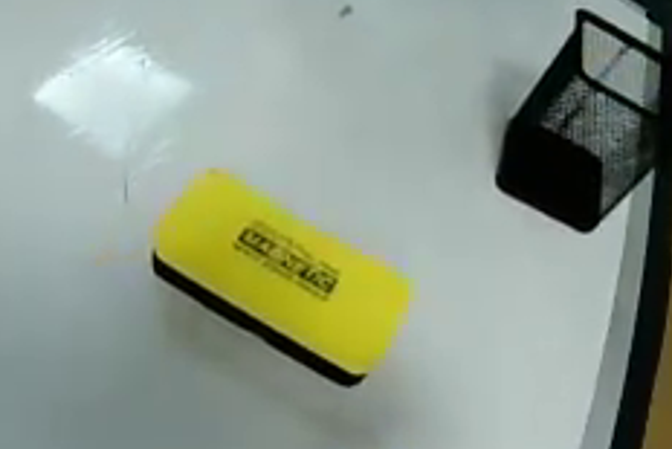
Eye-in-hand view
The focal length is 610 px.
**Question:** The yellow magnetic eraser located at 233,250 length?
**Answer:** 0.108 m

